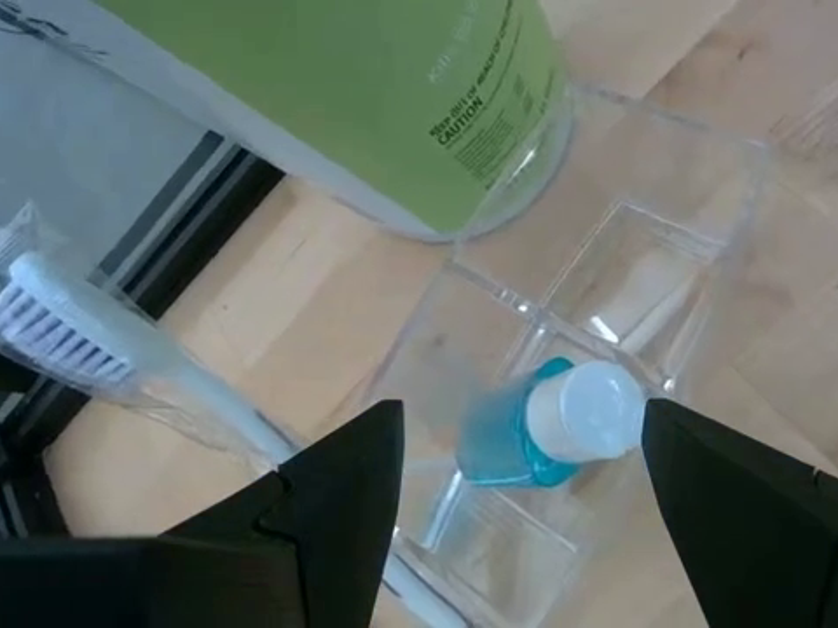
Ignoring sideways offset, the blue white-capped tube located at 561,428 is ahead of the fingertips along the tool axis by 1.0 cm.
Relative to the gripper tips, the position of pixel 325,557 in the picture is lower.
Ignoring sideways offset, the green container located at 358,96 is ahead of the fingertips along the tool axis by 5.2 cm.
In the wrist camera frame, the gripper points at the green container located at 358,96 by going up.
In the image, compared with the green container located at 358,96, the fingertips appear lower.
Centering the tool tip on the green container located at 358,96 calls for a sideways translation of 3.7 cm to the left.
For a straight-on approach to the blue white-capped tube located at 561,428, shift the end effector 1.0 cm to the right and 0.8 cm down.
